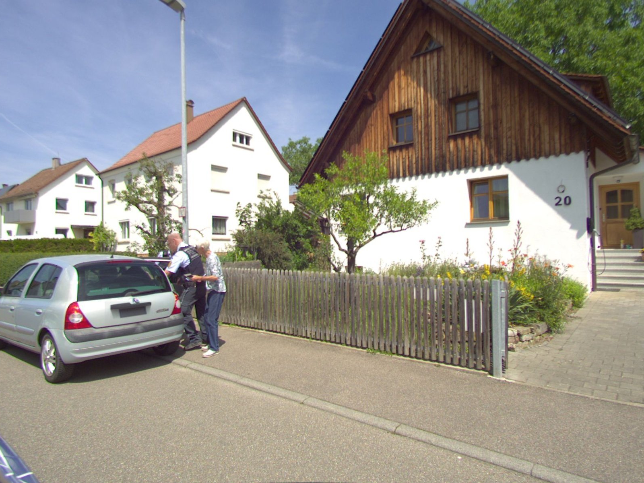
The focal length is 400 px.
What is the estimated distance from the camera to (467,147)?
12.4 metres

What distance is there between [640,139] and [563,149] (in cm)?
158

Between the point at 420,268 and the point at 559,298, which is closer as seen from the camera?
the point at 559,298

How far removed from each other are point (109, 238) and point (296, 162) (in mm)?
21824

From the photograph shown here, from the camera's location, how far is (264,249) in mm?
14366

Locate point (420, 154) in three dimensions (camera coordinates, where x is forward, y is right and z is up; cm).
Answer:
(1332, 324, 279)

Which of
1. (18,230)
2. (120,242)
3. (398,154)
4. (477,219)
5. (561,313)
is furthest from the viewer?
(18,230)

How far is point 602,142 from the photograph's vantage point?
1164 centimetres

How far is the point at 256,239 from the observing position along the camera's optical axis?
14.1 metres

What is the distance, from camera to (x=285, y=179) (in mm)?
28691

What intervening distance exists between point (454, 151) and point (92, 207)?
3866 centimetres

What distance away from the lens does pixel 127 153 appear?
99.6 feet

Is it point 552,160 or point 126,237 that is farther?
point 126,237

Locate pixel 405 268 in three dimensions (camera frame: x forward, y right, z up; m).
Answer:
(12.01, 2.49, -0.78)

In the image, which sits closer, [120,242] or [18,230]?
[120,242]

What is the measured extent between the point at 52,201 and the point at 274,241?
32.2 meters

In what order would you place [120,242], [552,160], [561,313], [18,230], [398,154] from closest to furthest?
[561,313]
[552,160]
[398,154]
[120,242]
[18,230]

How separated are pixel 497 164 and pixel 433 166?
1.93m

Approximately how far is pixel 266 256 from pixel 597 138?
36.4ft

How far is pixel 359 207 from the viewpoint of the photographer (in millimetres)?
6914

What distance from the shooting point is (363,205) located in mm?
7257

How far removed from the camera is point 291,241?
16.2 m

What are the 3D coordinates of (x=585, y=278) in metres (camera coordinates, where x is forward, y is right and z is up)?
(10.48, 6.72, -0.92)
